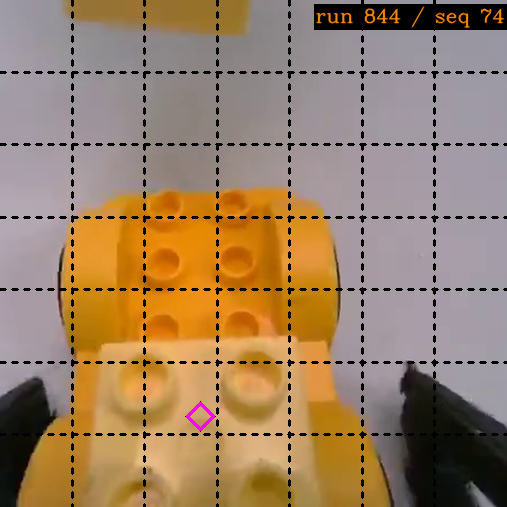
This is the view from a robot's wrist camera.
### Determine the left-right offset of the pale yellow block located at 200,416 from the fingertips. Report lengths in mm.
4 mm left

